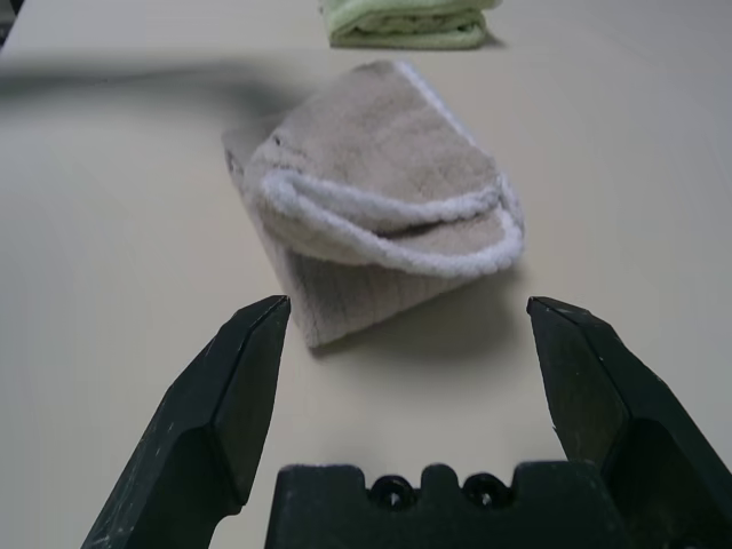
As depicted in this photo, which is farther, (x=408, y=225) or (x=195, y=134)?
(x=195, y=134)

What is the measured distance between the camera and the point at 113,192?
252 mm

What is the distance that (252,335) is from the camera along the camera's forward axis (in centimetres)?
10.2

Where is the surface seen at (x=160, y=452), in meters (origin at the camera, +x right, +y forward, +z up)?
(-0.033, 0.073, -0.029)

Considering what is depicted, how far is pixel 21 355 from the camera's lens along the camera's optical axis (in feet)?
0.603

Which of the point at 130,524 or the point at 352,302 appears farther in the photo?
the point at 352,302

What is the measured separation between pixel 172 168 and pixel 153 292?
0.095 meters

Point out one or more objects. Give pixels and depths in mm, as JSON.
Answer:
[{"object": "lime-green cloth", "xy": [406, 21], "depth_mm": 391}]

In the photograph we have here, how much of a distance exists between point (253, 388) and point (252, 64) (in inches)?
13.25

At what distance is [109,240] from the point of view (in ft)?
0.748

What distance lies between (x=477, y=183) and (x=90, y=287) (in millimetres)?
184

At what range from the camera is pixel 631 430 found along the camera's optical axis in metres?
0.074

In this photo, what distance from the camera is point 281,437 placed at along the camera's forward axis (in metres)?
0.171

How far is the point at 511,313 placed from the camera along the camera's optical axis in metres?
0.219

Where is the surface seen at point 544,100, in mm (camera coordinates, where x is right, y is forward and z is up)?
(153, 373, 145)

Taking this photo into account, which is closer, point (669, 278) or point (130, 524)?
point (130, 524)

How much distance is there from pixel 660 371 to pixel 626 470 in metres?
0.157

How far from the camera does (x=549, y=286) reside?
232mm
